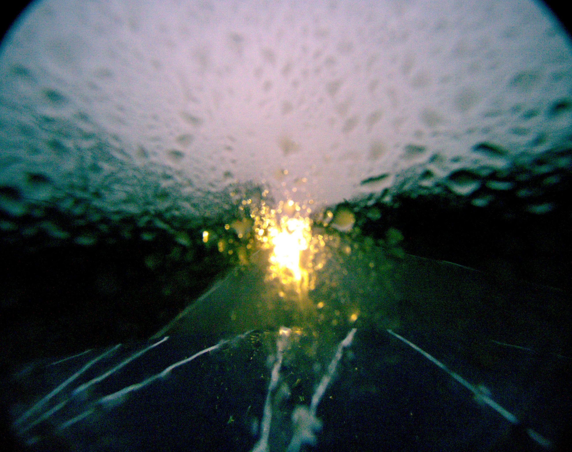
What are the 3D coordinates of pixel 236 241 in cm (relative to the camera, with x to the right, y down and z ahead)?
(-678, 180, 2670)

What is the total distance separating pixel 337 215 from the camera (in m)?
46.5

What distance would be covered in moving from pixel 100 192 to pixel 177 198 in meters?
11.4

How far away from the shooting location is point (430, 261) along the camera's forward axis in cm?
851

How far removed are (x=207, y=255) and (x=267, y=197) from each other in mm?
53292

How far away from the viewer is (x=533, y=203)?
963 cm

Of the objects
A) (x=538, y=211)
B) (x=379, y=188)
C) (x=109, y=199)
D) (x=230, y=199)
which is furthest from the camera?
(x=230, y=199)

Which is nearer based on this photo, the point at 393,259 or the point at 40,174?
the point at 393,259

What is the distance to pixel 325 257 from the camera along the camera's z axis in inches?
421

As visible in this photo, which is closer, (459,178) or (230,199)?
(459,178)

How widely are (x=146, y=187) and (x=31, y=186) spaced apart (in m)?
13.6

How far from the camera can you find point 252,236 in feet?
113

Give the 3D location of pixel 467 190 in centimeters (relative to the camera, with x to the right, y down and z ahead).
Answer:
(1093, -231, 1219)

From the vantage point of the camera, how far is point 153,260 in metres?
8.99

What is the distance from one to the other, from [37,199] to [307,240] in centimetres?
3635

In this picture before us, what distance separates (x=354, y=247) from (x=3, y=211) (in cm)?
1518

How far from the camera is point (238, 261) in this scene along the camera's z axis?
9903 mm

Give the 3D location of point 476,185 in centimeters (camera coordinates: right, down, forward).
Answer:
(1119, -250, 1189)

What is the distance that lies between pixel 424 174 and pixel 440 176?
213 inches

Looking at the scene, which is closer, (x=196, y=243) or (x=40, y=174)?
(x=196, y=243)

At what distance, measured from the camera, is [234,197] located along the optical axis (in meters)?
57.5

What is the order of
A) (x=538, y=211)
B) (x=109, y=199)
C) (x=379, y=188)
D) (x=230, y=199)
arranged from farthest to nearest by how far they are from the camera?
1. (x=230, y=199)
2. (x=109, y=199)
3. (x=379, y=188)
4. (x=538, y=211)

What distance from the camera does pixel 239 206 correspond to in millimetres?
61227
